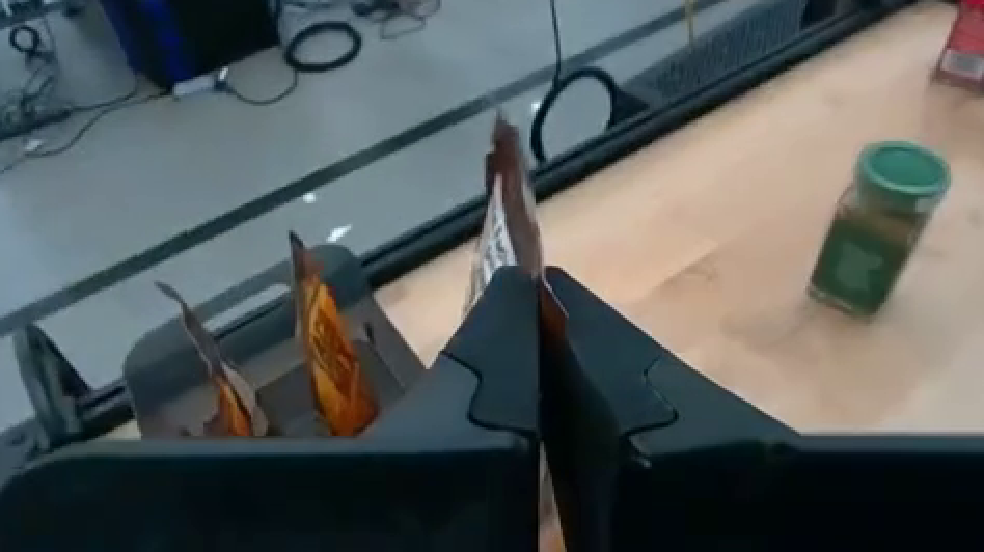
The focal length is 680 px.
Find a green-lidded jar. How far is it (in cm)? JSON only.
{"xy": [889, 202], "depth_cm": 35.4}
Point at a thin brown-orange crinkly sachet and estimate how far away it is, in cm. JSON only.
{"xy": [237, 418], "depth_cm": 32.0}
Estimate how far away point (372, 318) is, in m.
0.40
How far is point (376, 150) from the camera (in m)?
1.93
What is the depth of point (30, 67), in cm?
249.8
